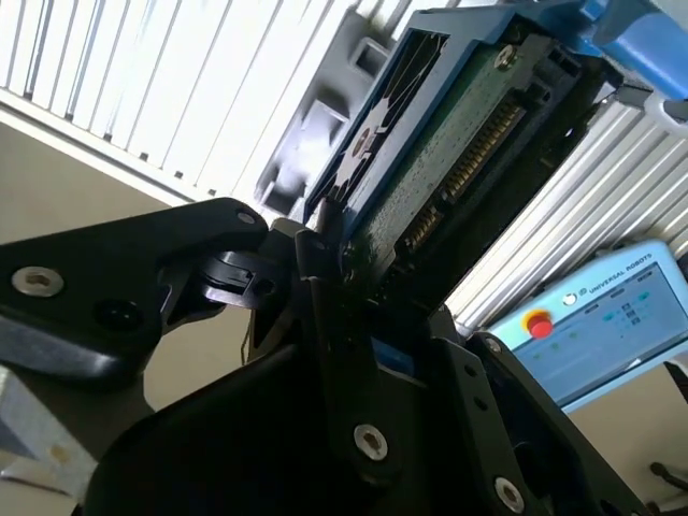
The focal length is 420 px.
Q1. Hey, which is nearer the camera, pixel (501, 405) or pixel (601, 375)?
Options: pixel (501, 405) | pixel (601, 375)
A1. pixel (501, 405)

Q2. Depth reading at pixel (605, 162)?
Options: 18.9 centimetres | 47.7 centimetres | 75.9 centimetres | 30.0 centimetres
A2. 47.7 centimetres

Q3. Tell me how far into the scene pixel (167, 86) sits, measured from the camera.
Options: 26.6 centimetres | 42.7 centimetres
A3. 42.7 centimetres

